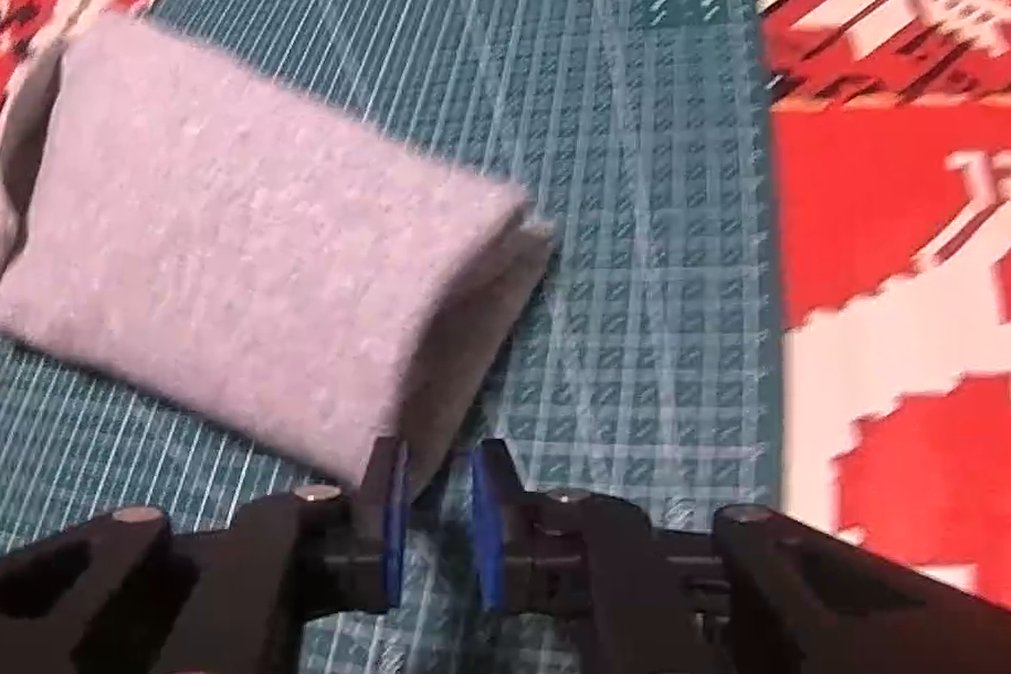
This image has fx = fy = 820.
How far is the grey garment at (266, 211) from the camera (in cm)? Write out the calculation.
Real size ≈ 9.2 cm
Edge pixels: (183, 405), (315, 99)
Apparent size = √((315 - 183)² + (405 - 99)²) = 333 px
Distance from the camera = focal length × real size / apparent size = 820 × 9.2 / 333 = 22.7 cm
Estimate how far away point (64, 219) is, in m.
0.247
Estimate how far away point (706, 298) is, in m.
0.203
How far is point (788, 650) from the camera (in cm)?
5.9
